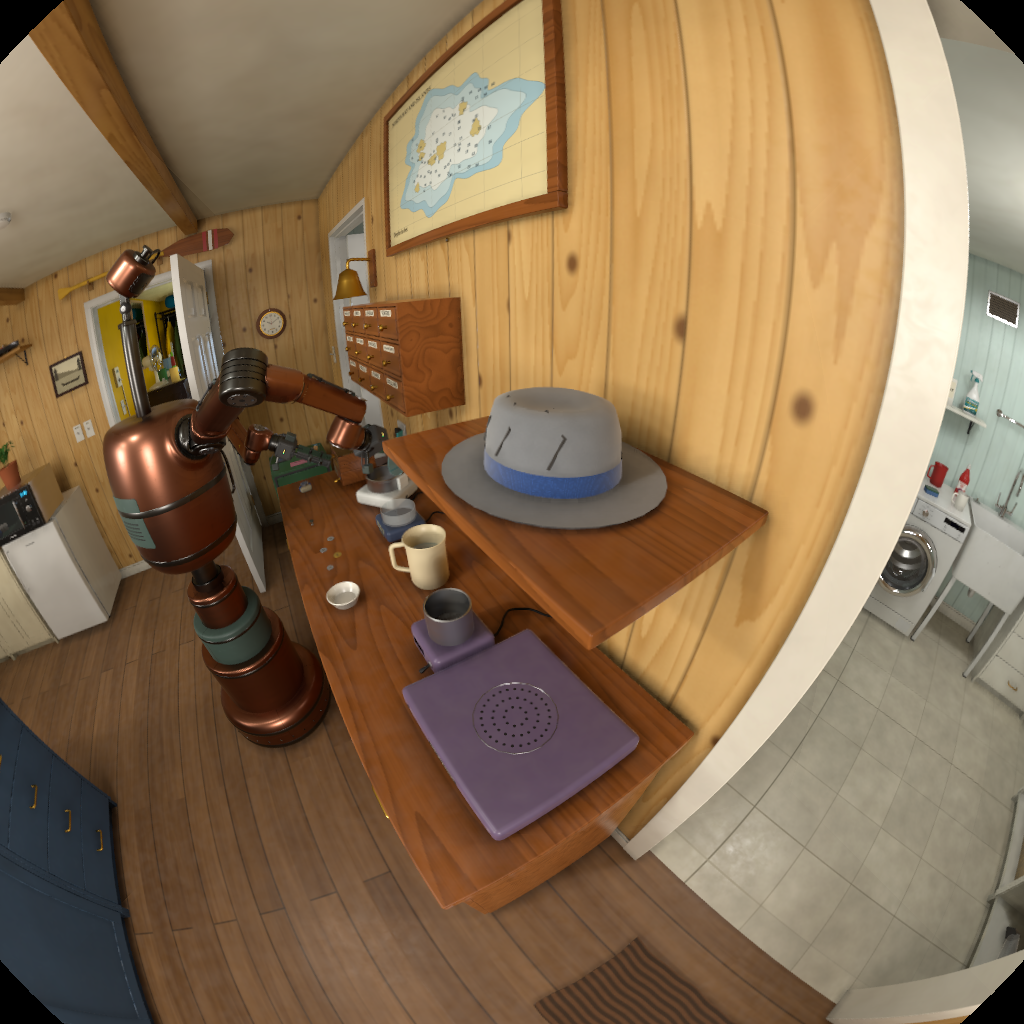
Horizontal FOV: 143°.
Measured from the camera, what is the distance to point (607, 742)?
60.3 centimetres

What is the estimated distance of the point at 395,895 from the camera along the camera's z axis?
0.902 metres

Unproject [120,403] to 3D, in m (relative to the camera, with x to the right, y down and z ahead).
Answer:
(-3.008, -0.834, 2.048)

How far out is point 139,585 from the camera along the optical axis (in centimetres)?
215.2

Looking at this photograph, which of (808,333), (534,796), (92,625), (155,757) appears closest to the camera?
(808,333)

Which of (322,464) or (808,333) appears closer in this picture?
(808,333)

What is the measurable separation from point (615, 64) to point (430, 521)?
126.1 cm

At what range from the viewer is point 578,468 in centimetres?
45.3

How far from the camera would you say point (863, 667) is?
5.077 ft

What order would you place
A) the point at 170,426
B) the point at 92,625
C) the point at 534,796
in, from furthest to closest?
the point at 92,625, the point at 170,426, the point at 534,796

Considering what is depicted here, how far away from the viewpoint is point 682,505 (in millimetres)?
463

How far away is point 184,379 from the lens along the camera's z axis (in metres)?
2.679

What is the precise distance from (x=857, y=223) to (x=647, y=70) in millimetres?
367

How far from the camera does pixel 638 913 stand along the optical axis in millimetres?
832

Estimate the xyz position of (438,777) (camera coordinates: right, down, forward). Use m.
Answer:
(-0.126, 0.455, 0.595)

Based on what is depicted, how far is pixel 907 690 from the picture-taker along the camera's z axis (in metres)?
1.337

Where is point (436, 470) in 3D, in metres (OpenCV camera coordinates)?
(-0.103, -0.057, 0.550)

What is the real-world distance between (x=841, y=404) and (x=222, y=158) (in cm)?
219.8

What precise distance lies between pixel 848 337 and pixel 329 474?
173.7 cm

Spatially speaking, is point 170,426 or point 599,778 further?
point 170,426

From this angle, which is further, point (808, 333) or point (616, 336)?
point (616, 336)

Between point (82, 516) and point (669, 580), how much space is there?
3.436 m

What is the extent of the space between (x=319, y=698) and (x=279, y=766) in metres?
0.367
